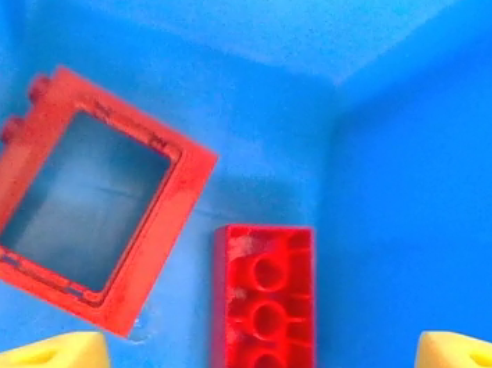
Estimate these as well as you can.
Q: Which way in the frame, right or left, does the blue bin seen at (428,172) need to be nudged to align with the gripper?
A: left
Q: From the viewpoint of the camera, is the blue bin seen at (428,172) to the right or left of the red brick seen at (261,321)?
A: right
Q: On the screen, to get to the red brick seen at (261,321), which vertical direction does the blue bin seen at (428,172) need to take?
A: down
